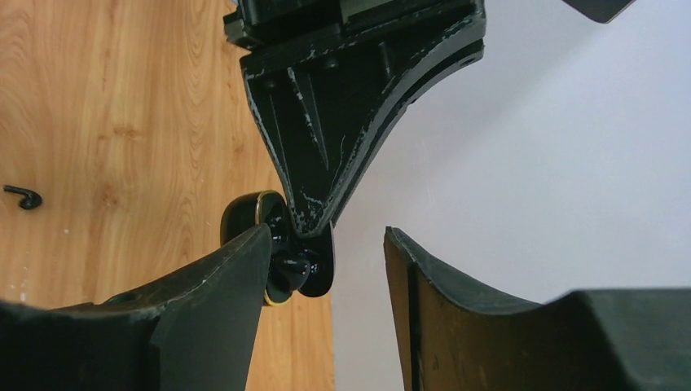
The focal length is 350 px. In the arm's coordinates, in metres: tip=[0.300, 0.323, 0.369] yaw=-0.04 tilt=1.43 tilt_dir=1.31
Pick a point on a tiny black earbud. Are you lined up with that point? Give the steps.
Tiny black earbud: at (32, 199)
Where the gripper would land if lowered straight down: (282, 245)
Gap right in the picture: about -0.023 m
Gap up in the picture: about 0.091 m
Picture right, in the arm's axes = (cos(yaw), sin(yaw)) = (cos(-0.04), sin(-0.04)) = (0.999, -0.040)
Picture up, in the arm's axes = (-sin(yaw), cos(yaw)) = (0.040, 0.999)
Move = gap right * picture right + gap up * picture up = -0.023 * (0.999, -0.040) + 0.091 * (0.040, 0.999) = (-0.019, 0.092) m
Goal = tip + move = (0.300, 0.323) + (-0.019, 0.092) = (0.281, 0.415) m
Length of the move = sqrt((-0.019)^2 + 0.092^2) = 0.094 m
Lined up (within 0.02 m)? 0.094 >= 0.02, so no
